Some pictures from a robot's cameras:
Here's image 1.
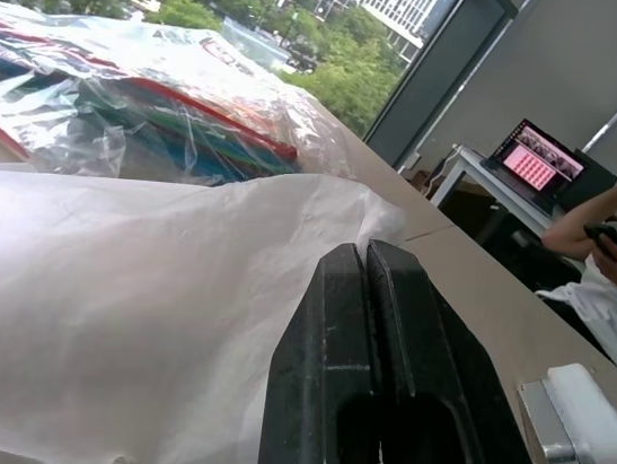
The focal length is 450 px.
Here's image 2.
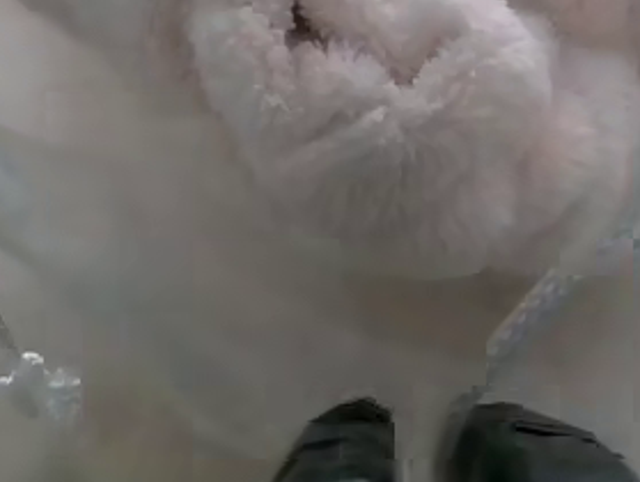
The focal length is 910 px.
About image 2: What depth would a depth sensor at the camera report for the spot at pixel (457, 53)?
The depth is 81 mm.
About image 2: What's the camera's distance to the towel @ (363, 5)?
Somewhere near 83 mm.
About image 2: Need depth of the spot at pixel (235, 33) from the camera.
81 mm or so.
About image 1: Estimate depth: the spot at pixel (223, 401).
Close to 94 mm.
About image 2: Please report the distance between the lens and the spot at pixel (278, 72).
Its depth is about 81 mm.
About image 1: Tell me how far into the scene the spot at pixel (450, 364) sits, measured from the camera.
Roughly 62 mm from the viewpoint.
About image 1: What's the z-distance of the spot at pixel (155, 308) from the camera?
Approximately 104 mm.
